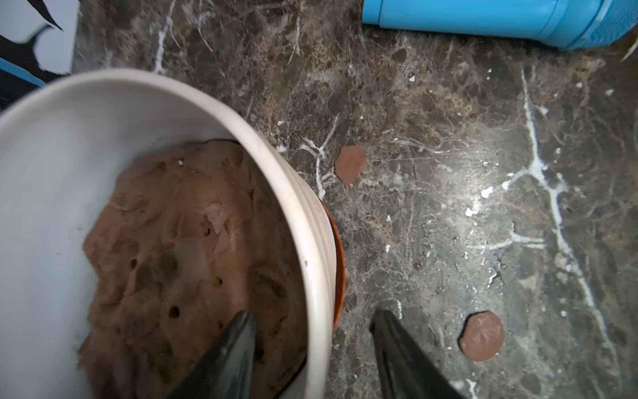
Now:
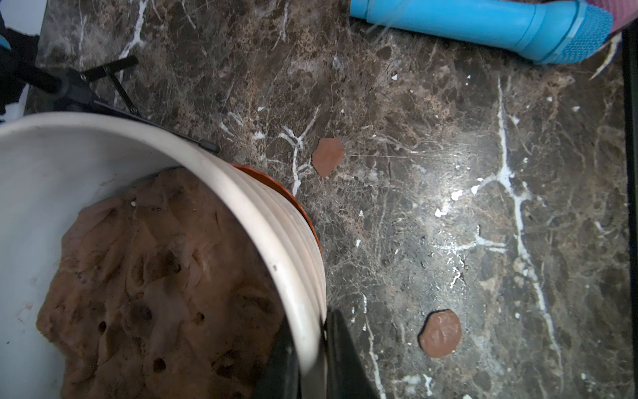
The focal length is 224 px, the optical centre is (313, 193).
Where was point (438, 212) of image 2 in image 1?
[468, 212]
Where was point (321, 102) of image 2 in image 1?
[340, 111]
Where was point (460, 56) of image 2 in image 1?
[479, 50]
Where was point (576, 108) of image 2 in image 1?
[610, 91]
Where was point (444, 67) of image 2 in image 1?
[462, 64]
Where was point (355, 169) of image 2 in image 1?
[379, 174]
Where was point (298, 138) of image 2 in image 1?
[319, 148]
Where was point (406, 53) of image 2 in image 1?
[422, 53]
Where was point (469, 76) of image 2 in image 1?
[489, 70]
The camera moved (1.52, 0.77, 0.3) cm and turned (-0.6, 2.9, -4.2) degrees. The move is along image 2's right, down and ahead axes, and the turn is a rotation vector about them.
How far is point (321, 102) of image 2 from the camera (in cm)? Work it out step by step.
Match in image 1: (340, 111)
Lens distortion: small, but non-square pixels can throw off triangulation
Estimated depth ~ 25.9 cm
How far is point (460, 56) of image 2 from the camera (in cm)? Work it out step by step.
Match in image 1: (479, 50)
Lens distortion: small, but non-square pixels can throw off triangulation
Estimated depth ~ 24.9 cm
